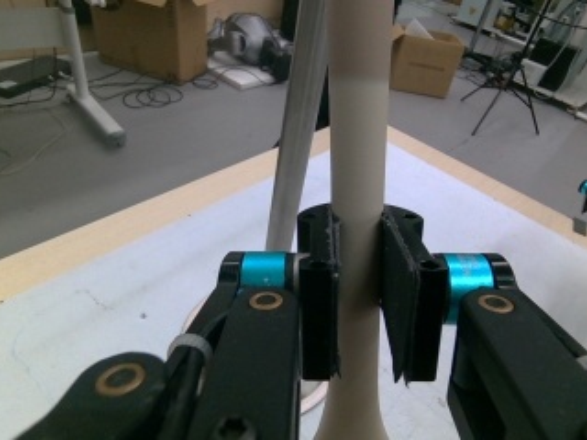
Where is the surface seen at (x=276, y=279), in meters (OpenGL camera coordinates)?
(-0.003, -0.012, -0.083)

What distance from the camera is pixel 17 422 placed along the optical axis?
0.296 m

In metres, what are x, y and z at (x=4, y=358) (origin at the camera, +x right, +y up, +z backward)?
(-0.230, -0.111, -0.330)

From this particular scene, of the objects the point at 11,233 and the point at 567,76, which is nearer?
the point at 11,233

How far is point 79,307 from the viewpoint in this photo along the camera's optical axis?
37.5 cm

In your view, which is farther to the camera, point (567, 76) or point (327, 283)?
point (567, 76)

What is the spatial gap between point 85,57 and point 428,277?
8.980ft

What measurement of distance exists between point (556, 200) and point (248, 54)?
1942 mm

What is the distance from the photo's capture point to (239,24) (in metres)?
2.450

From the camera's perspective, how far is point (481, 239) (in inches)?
21.33

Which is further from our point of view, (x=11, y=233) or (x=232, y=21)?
(x=232, y=21)

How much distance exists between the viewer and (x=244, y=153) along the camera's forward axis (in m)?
1.831

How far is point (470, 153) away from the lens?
2.193m

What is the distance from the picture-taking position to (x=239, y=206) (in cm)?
52.0

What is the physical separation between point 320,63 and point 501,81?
3428 millimetres

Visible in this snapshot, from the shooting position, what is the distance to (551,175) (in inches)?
84.35

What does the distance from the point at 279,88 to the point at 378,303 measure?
247.3 cm
